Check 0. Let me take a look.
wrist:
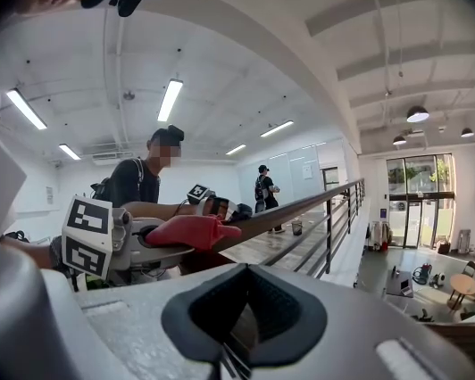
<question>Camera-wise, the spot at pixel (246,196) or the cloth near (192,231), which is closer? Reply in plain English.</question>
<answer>In this photo, of the spot at pixel (246,196) and the cloth near (192,231), the one closer to the camera is the cloth near (192,231).</answer>
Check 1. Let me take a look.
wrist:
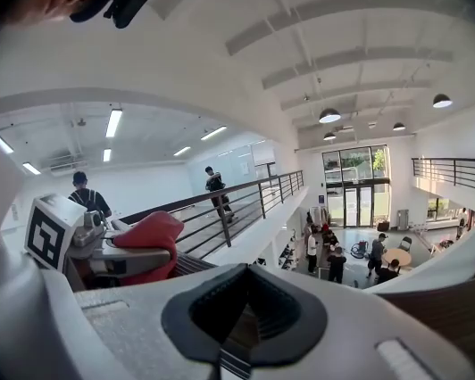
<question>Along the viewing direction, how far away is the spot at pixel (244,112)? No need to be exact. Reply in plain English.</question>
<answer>The spot at pixel (244,112) sits 2.4 m from the camera.</answer>
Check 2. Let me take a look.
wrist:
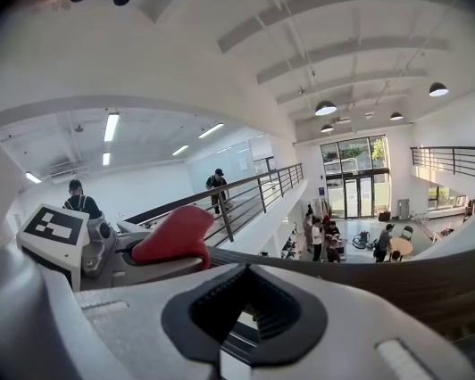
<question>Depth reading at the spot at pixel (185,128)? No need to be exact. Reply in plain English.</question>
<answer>Seen from the camera, the spot at pixel (185,128) lies at a depth of 5.3 m.</answer>
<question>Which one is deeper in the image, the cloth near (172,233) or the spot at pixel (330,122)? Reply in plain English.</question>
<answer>When the spot at pixel (330,122) and the cloth near (172,233) are compared by camera distance, the farther is the spot at pixel (330,122).</answer>
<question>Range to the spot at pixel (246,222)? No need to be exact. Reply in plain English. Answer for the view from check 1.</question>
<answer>The camera sees the spot at pixel (246,222) at a depth of 2.5 m.</answer>
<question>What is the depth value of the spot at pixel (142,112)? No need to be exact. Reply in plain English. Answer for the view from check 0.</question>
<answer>Relative to the camera, the spot at pixel (142,112) sits at a depth of 3.0 m.</answer>
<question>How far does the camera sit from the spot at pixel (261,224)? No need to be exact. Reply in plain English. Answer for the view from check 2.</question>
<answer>The distance between the lens and the spot at pixel (261,224) is 2.5 m.</answer>
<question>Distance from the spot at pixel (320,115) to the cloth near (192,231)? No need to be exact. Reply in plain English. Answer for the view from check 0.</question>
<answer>The direct distance between the cloth near (192,231) and the spot at pixel (320,115) works out to 5.2 m.</answer>
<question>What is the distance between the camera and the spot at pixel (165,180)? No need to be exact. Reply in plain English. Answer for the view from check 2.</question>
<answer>Seen from the camera, the spot at pixel (165,180) lies at a depth of 6.3 m.</answer>
